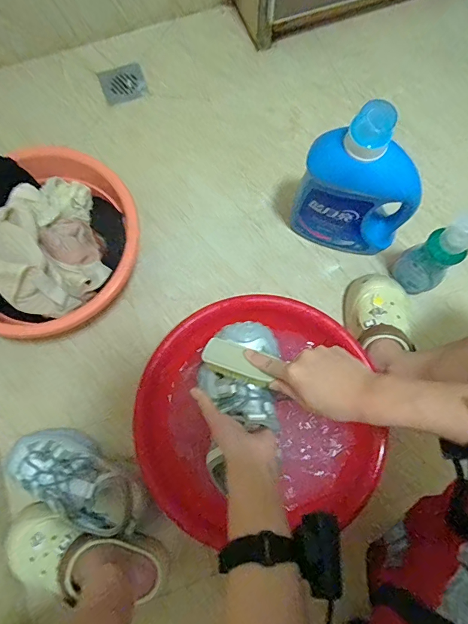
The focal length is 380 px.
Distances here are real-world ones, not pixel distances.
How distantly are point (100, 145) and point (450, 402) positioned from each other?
796 millimetres

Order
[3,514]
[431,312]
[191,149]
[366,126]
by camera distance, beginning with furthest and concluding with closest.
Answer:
[191,149] → [431,312] → [3,514] → [366,126]

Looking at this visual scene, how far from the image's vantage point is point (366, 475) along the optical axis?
0.574 meters

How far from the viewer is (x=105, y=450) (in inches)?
26.25

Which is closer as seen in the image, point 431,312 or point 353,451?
point 353,451

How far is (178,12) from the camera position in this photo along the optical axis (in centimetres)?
88.4

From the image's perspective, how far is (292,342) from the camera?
25.55 inches

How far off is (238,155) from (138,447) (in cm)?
60.5

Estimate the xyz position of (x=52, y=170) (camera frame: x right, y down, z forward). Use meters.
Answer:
(-0.326, -0.255, 0.689)

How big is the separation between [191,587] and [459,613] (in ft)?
1.499

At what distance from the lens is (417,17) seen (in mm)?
852

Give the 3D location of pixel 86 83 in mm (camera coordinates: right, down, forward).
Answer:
(-332, -514, 861)

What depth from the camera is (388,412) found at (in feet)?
1.158

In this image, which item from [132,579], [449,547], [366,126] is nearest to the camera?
[449,547]

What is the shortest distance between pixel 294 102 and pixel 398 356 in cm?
60.1

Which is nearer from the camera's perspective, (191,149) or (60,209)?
(60,209)

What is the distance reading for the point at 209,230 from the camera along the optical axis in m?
0.771

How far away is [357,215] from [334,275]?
0.149 m

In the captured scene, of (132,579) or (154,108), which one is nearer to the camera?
(132,579)

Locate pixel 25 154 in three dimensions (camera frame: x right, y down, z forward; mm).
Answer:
(-365, -276, 671)

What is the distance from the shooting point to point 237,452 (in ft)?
1.400

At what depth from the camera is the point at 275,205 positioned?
2.573 feet

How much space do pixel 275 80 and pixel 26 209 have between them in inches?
23.79
